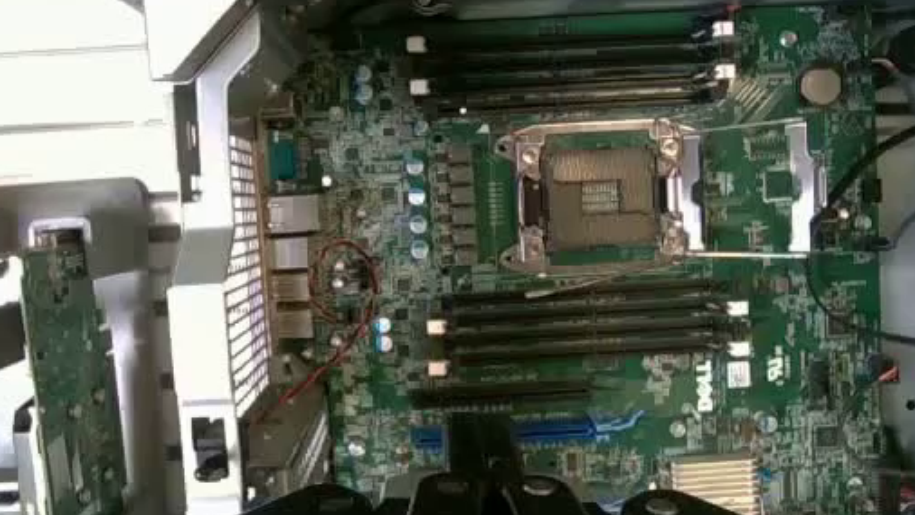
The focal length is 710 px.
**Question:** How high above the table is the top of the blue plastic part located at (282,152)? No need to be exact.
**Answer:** 1 inch

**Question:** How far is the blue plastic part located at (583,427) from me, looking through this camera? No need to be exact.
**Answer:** 14 inches

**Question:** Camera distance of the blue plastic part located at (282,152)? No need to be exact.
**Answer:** 14 inches

